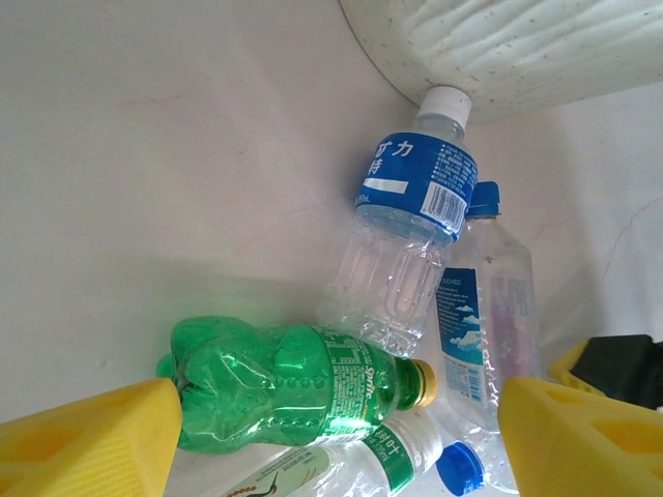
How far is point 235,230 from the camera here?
22.9 cm

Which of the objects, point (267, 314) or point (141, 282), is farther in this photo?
point (267, 314)

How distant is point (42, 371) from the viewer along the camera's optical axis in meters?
0.188

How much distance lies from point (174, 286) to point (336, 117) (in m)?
0.140

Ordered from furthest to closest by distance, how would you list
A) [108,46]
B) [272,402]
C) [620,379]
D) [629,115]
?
1. [629,115]
2. [620,379]
3. [108,46]
4. [272,402]

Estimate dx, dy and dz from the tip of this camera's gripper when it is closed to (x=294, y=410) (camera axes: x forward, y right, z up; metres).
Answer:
(0.088, -0.018, -0.038)

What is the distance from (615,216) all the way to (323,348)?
0.361 m

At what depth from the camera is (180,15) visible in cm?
21.4

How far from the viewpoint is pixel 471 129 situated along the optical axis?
1.017 ft

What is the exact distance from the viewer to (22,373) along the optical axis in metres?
0.185

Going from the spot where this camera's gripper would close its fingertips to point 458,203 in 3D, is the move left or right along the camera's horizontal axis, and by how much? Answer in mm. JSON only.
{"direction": "right", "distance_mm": 67}

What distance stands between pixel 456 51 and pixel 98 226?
0.206m

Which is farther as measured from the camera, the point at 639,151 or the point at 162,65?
the point at 639,151

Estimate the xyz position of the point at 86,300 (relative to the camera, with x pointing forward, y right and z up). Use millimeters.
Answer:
(196, -119, -26)

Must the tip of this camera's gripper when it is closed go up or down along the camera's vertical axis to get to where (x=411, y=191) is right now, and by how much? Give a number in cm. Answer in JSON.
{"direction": "up", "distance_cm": 6.5}

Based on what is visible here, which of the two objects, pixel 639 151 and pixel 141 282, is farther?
pixel 639 151

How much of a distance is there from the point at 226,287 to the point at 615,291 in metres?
0.387

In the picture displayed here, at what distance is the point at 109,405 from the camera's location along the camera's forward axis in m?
0.078

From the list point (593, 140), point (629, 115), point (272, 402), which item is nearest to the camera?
point (272, 402)

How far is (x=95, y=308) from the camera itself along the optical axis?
0.649ft

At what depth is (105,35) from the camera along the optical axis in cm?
19.8

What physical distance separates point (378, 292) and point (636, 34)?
0.156 metres

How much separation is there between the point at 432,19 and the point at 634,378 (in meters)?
0.255

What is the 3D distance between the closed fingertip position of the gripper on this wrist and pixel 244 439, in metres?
0.099

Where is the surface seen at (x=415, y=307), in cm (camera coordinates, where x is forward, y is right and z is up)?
(21.4, 4.4, -3.1)

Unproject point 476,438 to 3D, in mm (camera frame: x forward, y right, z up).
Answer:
(304, 108, -143)

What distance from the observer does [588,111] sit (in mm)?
379
